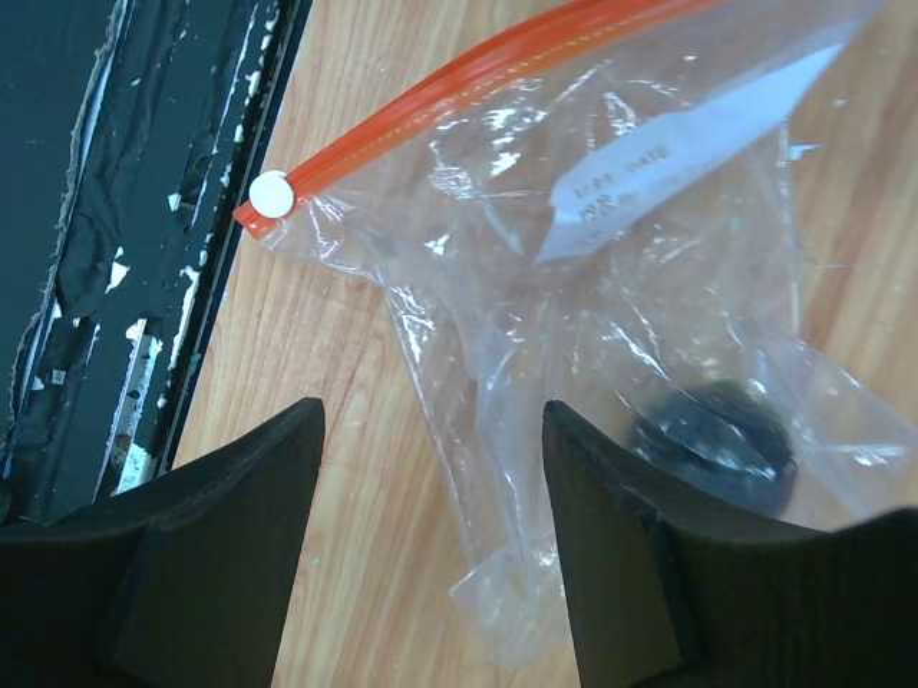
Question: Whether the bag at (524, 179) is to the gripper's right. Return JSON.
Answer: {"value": true}

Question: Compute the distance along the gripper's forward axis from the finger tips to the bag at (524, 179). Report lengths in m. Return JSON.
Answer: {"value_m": 0.133}

